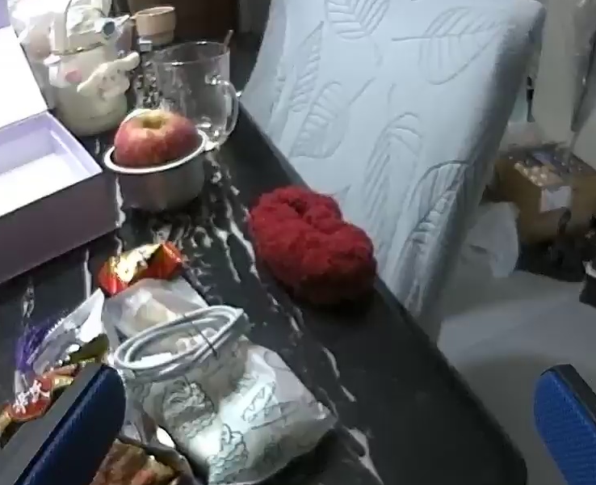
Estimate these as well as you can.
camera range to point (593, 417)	8.0 cm
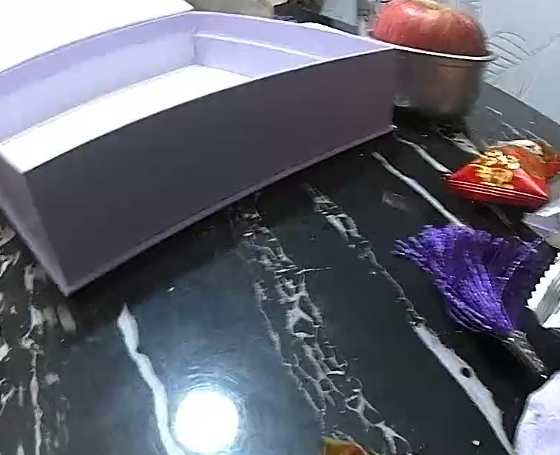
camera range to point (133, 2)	37.4 cm
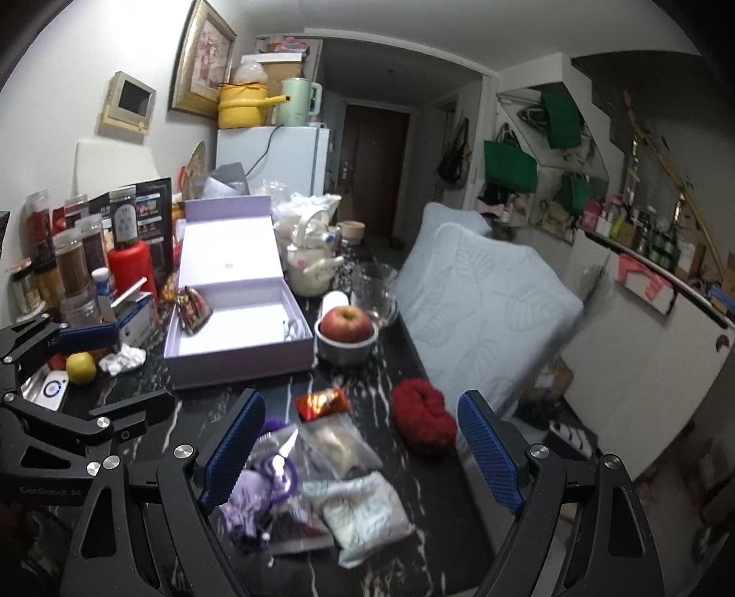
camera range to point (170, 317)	48.4 cm
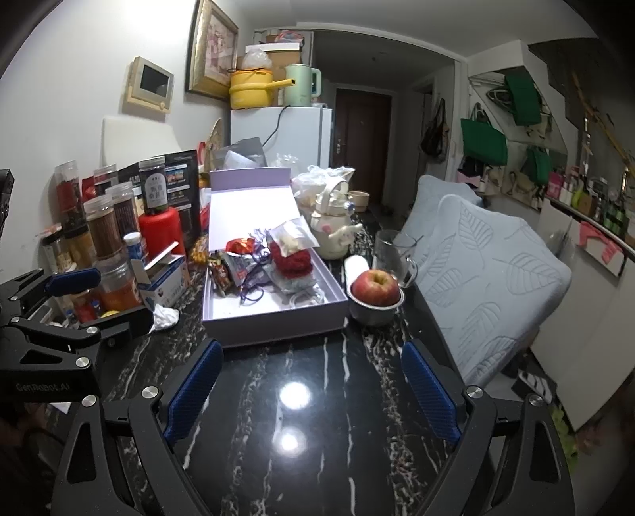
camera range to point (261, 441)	22.2 cm
